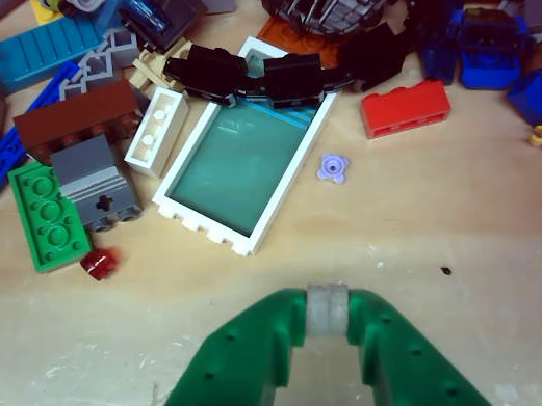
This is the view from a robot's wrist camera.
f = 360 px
A string stretched from pixel x=389, y=209 to pixel x=441, y=102 would measure 5.2 centimetres.
Going straight from pixel x=243, y=269 to pixel x=232, y=286 covers 0.9 centimetres.
A straight line from pixel x=337, y=11 to pixel x=502, y=115 would be 8.9 centimetres long.
In this image, the depth of pixel x=441, y=102 is roughly 16.1 centimetres.
The camera's distance to pixel x=496, y=69 comes out to 16.2 centimetres.
